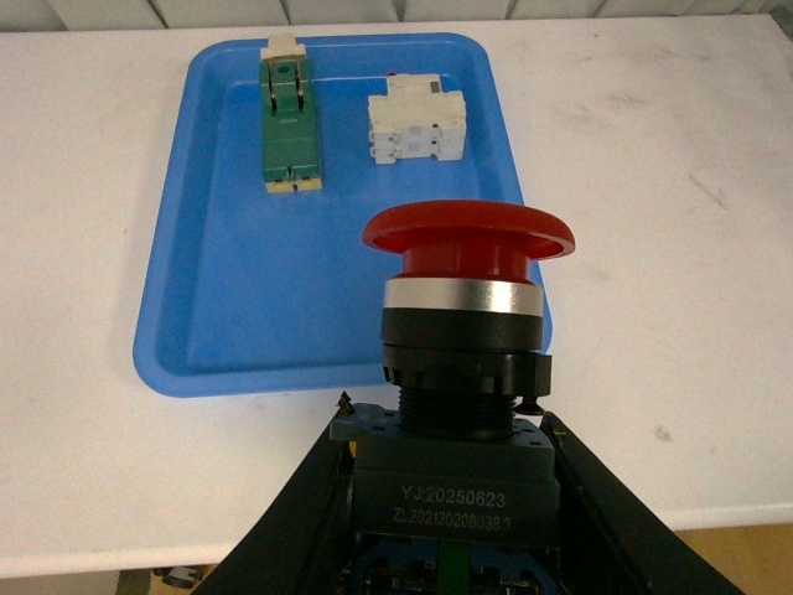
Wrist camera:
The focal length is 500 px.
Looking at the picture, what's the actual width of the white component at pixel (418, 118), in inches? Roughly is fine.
3 inches
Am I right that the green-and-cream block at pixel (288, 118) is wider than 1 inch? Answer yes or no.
Yes
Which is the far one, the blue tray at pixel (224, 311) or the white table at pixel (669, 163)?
The white table
